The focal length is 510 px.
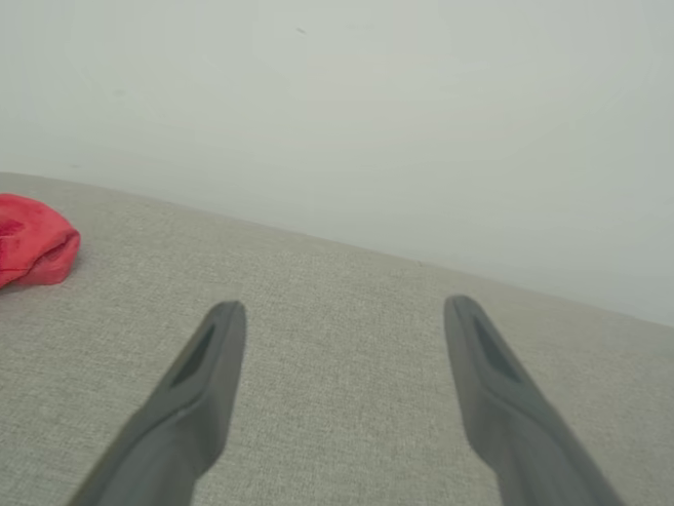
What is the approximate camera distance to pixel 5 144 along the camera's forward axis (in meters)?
0.701

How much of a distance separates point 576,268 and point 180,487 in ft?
2.275

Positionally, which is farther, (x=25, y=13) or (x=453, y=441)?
(x=25, y=13)

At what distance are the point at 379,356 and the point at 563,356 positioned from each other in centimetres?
15.8

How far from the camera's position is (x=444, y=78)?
0.588 m

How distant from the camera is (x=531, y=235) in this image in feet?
2.160

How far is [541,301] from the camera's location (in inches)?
18.51

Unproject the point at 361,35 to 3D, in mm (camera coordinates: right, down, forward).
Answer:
(28, -248, 580)

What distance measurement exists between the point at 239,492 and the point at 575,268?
0.584 meters

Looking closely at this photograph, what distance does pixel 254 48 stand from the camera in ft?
1.975

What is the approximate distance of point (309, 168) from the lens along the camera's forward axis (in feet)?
2.161

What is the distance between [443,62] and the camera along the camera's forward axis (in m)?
0.581

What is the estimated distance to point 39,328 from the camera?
0.300m

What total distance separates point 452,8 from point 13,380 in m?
0.535

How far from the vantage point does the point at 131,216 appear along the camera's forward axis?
458 mm

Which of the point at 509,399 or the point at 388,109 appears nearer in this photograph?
the point at 509,399

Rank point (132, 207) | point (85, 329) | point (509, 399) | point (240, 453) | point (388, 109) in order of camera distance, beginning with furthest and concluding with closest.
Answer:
point (388, 109), point (132, 207), point (85, 329), point (240, 453), point (509, 399)

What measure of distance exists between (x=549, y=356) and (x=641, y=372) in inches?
3.36

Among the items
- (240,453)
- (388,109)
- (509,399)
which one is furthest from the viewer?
(388,109)

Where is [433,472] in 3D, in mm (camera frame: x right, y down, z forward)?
(51, 117, 258)

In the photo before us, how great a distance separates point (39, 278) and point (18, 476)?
0.149 meters

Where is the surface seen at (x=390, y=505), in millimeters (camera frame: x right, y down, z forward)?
(26, 124, 238)

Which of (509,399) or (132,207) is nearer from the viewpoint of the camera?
(509,399)
